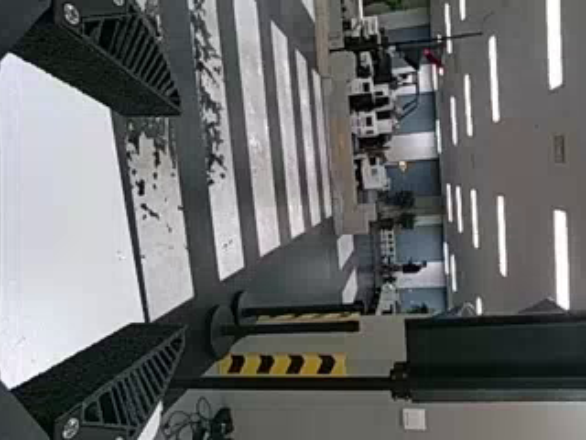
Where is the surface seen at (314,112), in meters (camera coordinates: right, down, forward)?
(0.316, -1.536, 5.685)

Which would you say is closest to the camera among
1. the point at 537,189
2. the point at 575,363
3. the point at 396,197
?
the point at 575,363

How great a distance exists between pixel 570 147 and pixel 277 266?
284.9 centimetres

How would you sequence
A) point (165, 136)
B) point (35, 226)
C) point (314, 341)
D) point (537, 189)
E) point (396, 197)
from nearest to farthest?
point (35, 226) → point (165, 136) → point (314, 341) → point (537, 189) → point (396, 197)

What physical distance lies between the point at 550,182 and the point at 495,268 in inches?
121.87

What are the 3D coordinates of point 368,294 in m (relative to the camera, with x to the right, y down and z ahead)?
(2.164, 2.091, 11.077)

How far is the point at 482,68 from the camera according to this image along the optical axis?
20.790 ft

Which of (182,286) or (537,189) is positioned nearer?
(182,286)

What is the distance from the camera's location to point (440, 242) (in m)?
14.07

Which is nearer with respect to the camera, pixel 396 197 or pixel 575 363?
pixel 575 363

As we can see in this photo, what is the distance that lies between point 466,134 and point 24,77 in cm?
884.3

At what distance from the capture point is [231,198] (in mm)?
2879

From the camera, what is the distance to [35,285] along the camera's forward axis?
51.9cm

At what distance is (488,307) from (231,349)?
6.25 meters

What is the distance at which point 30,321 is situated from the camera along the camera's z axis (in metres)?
0.51

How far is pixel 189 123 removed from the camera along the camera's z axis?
239.6 cm

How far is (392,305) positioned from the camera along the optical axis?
36.793 feet

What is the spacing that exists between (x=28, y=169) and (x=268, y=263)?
3020mm

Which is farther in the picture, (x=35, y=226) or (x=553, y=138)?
(x=553, y=138)

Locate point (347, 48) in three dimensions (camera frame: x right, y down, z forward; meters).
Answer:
(0.910, -2.851, 6.527)

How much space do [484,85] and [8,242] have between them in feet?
23.57

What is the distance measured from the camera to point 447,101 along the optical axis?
10.59 metres

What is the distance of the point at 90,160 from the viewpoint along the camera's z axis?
0.62 metres
